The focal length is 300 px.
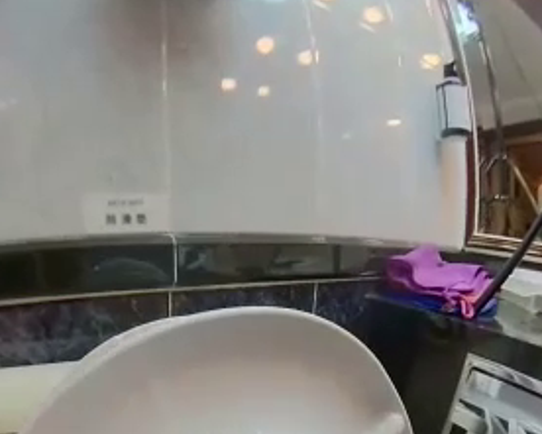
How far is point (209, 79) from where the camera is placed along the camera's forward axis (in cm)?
38.7

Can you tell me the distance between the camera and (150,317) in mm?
321

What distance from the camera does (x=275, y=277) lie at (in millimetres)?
421

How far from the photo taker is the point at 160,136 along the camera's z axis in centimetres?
34.7

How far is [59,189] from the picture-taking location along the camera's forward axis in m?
0.279

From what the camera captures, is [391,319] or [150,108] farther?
[391,319]

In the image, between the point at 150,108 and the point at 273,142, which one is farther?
the point at 273,142

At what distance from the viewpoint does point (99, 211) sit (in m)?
0.301

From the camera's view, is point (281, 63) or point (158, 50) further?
point (281, 63)

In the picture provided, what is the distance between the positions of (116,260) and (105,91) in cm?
19.9

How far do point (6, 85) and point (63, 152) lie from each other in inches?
4.21

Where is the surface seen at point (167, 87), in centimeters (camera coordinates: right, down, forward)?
(-11.4, -16.3, 35.7)

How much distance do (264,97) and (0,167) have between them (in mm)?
340

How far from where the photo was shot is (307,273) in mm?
452

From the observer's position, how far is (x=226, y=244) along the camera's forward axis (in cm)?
38.1

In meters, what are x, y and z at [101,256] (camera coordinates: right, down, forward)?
(-0.186, 0.035, 0.295)

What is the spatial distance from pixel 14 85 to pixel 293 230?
396mm

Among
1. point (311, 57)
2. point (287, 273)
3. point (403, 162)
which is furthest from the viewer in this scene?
point (403, 162)

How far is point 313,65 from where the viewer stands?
484 mm

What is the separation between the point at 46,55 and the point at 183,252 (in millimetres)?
287

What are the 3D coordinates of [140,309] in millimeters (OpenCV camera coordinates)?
(-152, 104, 315)

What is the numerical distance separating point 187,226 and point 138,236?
0.062 metres

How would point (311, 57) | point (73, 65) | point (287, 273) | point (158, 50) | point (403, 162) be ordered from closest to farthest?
point (73, 65) → point (158, 50) → point (287, 273) → point (311, 57) → point (403, 162)
